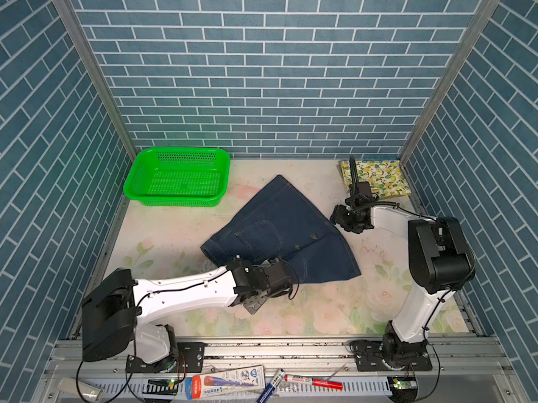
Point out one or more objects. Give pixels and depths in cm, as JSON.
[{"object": "green plastic basket", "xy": [156, 177], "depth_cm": 118.1}]
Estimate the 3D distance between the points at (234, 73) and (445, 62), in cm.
72.1
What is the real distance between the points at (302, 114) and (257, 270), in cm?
69.3
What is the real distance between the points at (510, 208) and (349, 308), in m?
0.510
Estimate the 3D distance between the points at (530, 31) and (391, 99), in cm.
40.6
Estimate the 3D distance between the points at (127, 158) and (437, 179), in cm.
126.3
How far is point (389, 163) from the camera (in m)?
1.153
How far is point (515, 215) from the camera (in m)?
0.722
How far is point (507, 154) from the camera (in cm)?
74.9
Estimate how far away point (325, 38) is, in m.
0.878
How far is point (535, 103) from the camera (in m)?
0.672
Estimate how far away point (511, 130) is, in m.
0.738
